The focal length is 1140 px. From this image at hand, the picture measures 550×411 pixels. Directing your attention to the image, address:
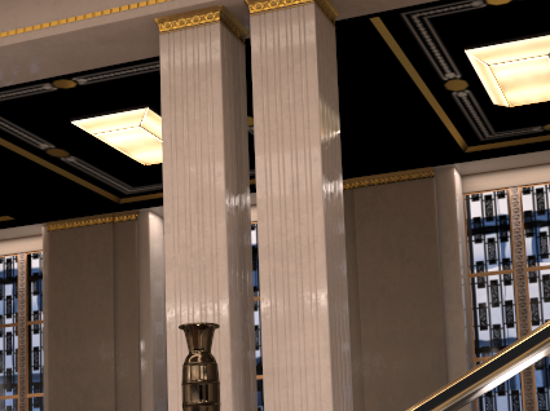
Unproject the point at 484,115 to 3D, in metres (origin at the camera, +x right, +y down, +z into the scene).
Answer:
(2.92, -1.23, 16.26)

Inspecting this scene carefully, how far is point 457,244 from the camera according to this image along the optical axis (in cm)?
1766

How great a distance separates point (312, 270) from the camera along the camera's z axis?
11.1 metres

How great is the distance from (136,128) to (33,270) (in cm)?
640

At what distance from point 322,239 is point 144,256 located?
28.9 feet

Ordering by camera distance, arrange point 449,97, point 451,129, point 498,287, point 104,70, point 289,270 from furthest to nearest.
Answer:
point 498,287
point 451,129
point 449,97
point 104,70
point 289,270

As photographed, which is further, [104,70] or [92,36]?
[104,70]

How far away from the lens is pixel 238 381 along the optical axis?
37.1 feet

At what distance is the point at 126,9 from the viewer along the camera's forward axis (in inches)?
487

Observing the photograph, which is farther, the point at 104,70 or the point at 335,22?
the point at 104,70

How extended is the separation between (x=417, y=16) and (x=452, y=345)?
6133 millimetres

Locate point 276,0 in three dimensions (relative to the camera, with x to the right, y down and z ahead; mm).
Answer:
(7, -2067, 11939)

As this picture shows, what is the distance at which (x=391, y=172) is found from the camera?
715 inches

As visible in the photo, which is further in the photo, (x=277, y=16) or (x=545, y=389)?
(x=545, y=389)

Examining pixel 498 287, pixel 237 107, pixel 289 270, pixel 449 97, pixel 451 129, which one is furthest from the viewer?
pixel 498 287

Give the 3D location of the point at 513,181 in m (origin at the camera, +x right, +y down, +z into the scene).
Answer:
(3.72, -0.35, 18.15)

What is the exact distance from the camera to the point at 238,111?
40.4ft

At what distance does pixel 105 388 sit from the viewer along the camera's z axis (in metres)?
19.1

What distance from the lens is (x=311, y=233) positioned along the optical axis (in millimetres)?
11210

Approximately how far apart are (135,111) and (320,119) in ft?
14.7

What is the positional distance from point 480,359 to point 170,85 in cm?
787

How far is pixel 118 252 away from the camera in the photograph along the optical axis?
19689 millimetres

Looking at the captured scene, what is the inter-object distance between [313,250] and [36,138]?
6579mm
